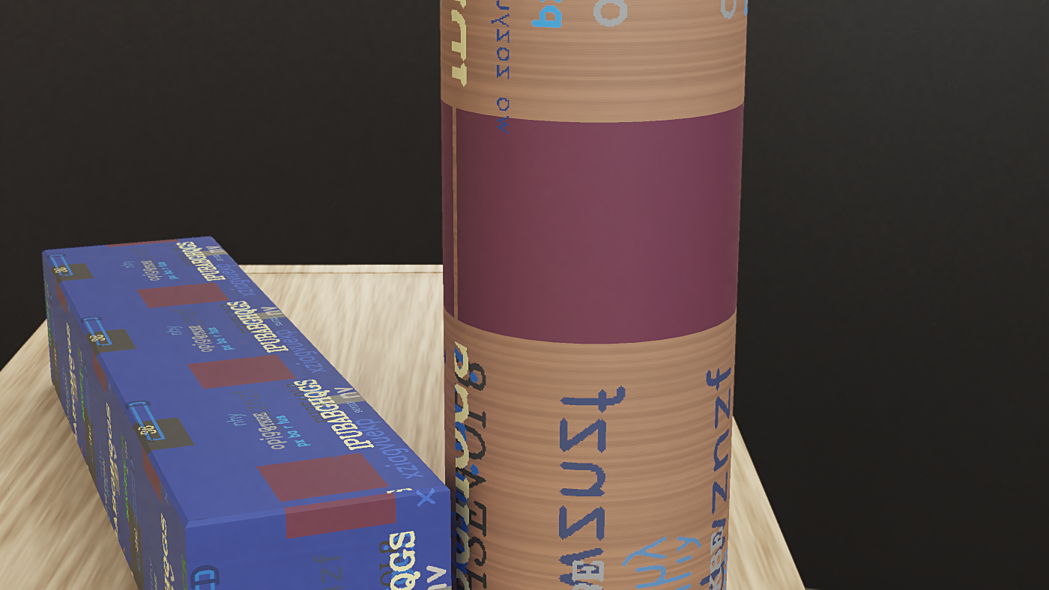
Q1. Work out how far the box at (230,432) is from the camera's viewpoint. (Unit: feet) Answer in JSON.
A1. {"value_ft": 1.1}

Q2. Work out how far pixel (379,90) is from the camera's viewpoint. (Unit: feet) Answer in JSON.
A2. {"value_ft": 12.8}

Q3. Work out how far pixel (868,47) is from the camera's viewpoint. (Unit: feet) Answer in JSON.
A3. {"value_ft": 11.7}

